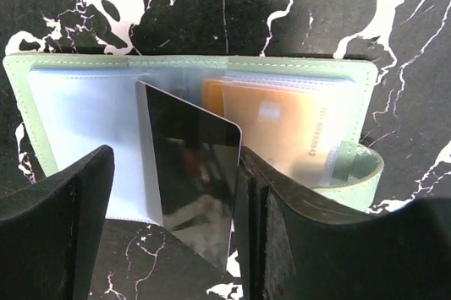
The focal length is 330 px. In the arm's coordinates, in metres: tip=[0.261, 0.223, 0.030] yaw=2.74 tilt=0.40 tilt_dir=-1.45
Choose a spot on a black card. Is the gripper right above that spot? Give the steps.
Black card: at (196, 144)
Spot straight below the gripper: (170, 149)
Error right in the picture: about 0.012 m
Error up in the picture: about 0.007 m
Picture right, in the arm's axes = (cos(yaw), sin(yaw)) = (cos(2.74), sin(2.74)) = (-0.920, 0.391)
Picture up, in the arm's axes = (-sin(yaw), cos(yaw)) = (-0.391, -0.920)
Move = error right * picture right + error up * picture up = 0.012 * (-0.920, 0.391) + 0.007 * (-0.391, -0.920) = (-0.014, -0.002) m
Target = tip + move = (0.261, 0.223) + (-0.014, -0.002) = (0.247, 0.221) m
Length of the move = sqrt((-0.014)^2 + (-0.002)^2) = 0.014 m
Lined up (within 0.02 m)? 0.014 < 0.02, so yes
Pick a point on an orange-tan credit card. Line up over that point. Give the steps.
Orange-tan credit card: at (283, 122)
Spot straight below the gripper: (170, 149)
Error right in the picture: about 0.047 m
Error up in the picture: about 0.018 m
Picture right, in the arm's axes = (cos(yaw), sin(yaw)) = (cos(2.74), sin(2.74)) = (-0.920, 0.391)
Picture up, in the arm's axes = (-sin(yaw), cos(yaw)) = (-0.391, -0.920)
Move = error right * picture right + error up * picture up = 0.047 * (-0.920, 0.391) + 0.018 * (-0.391, -0.920) = (-0.050, 0.002) m
Target = tip + move = (0.261, 0.223) + (-0.050, 0.002) = (0.211, 0.225) m
Length of the move = sqrt((-0.050)^2 + 0.002^2) = 0.050 m
Already lined up (within 0.02 m)? 0.050 >= 0.02, so no
